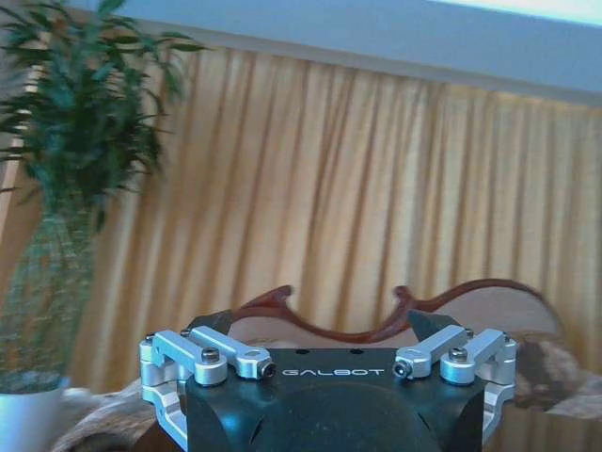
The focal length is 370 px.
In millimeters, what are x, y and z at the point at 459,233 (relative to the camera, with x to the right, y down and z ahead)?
(1020, 11, 2400)

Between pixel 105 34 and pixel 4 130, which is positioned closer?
pixel 4 130

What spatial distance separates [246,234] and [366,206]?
0.779m

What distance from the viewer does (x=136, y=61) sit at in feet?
5.925

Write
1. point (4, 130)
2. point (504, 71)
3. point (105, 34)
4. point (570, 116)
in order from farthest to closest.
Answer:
point (570, 116)
point (504, 71)
point (105, 34)
point (4, 130)

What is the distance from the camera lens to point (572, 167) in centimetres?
247.8

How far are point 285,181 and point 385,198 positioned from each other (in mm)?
648

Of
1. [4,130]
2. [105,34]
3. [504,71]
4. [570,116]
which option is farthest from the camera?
[570,116]

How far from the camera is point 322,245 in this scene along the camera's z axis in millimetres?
2354

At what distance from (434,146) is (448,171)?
7.63 inches

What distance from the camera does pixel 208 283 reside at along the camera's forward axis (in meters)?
2.290

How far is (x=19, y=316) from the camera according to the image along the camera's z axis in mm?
1532

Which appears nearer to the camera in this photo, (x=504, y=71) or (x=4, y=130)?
(x=4, y=130)

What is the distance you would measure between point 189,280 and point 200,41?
149.8cm

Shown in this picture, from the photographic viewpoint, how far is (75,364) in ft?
7.009

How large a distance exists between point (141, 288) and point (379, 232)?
1.503 meters

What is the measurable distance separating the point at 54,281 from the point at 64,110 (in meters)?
0.718

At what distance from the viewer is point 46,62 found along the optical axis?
5.133 feet

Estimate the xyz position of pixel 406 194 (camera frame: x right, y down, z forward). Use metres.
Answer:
(0.664, -0.235, 2.360)

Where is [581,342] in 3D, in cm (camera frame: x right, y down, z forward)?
(175.8, 69.8, 231.3)

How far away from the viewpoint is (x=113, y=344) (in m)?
2.194

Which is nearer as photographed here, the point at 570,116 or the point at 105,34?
the point at 105,34

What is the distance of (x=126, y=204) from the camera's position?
2283 mm
